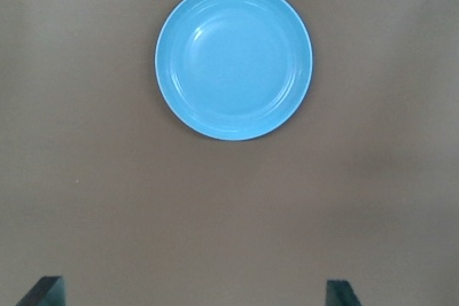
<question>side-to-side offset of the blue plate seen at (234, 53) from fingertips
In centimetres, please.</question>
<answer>2.2 right</answer>
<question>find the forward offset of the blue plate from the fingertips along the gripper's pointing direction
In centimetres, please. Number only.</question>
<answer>43.0</answer>
